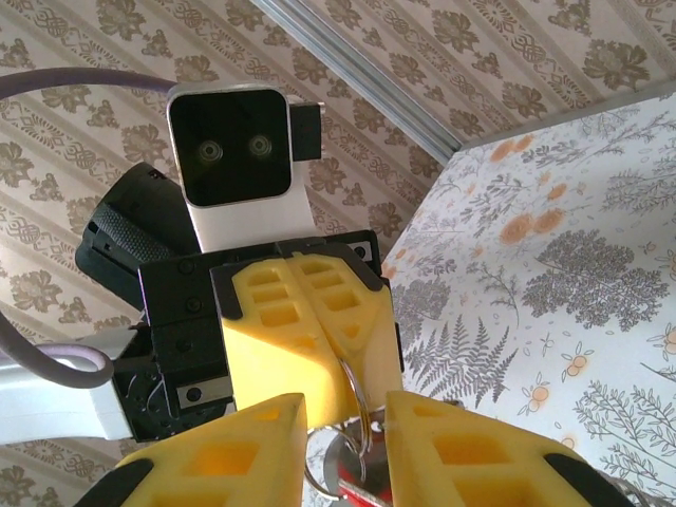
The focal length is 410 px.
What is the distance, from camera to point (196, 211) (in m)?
0.16

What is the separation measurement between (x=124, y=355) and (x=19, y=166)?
53.8cm

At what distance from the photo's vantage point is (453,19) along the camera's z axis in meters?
0.52

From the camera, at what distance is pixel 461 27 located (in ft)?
1.73

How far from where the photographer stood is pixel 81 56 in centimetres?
62.5

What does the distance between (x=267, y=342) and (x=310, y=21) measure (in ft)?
2.35

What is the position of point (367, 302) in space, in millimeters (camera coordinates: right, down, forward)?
(8, 14, 121)

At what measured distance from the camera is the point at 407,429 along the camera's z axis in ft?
0.24

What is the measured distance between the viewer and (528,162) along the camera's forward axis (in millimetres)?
508

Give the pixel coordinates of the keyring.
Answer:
(363,407)

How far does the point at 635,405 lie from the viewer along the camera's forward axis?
24.7 cm

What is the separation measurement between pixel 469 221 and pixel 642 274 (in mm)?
261

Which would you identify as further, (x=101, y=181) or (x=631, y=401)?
(x=101, y=181)

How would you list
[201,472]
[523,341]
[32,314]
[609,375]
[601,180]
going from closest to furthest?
[201,472]
[609,375]
[523,341]
[601,180]
[32,314]

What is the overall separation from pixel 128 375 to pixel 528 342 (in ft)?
0.98

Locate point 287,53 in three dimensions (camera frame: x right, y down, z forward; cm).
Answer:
(-9.2, -34.6, 71.0)

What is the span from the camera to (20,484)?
649 mm

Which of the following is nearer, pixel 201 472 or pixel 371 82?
pixel 201 472
